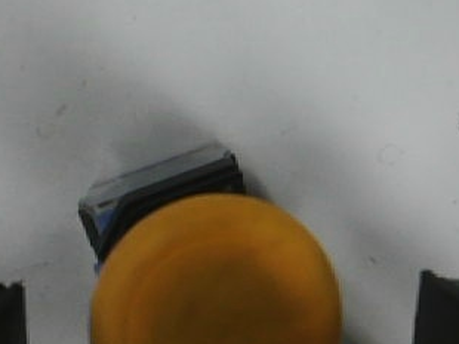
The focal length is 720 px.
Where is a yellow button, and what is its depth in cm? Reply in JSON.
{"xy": [216, 303], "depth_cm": 10.7}
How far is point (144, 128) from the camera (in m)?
0.18
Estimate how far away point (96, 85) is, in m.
0.17
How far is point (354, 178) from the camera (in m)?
0.19
